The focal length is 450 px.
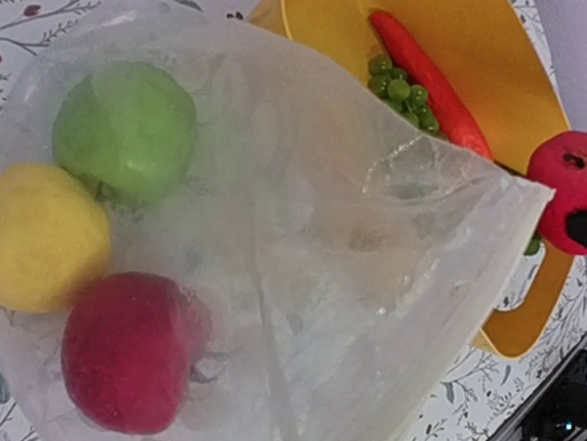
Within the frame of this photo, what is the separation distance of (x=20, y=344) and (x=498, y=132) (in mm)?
412

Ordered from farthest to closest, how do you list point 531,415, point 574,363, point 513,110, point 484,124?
point 574,363 > point 531,415 > point 484,124 > point 513,110

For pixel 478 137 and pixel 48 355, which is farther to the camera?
pixel 478 137

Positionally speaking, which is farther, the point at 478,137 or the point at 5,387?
the point at 478,137

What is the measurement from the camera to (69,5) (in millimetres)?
246

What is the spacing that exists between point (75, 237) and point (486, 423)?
1.558ft

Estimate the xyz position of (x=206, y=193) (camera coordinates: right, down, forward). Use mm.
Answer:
(-46, -15, 237)

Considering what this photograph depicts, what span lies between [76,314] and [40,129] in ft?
0.379

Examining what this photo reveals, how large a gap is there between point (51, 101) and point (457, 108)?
0.318m

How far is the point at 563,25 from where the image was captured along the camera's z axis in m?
0.561

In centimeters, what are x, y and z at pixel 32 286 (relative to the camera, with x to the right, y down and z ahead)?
(-11.9, 2.9, 18.1)

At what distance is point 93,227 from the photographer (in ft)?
0.650

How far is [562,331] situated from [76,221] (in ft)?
2.044

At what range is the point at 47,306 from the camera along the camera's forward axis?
0.624 ft

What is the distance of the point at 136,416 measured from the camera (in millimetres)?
173

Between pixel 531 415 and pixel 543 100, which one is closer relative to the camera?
pixel 543 100

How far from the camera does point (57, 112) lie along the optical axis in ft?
0.766

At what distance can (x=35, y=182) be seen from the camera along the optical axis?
18.7cm

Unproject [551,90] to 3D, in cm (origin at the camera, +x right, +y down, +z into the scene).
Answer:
(21.1, -10.9, 32.2)

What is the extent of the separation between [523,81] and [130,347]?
1.143ft

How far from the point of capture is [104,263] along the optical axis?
0.203 m

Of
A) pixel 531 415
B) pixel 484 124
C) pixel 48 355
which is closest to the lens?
pixel 48 355

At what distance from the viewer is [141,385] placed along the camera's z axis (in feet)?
0.573
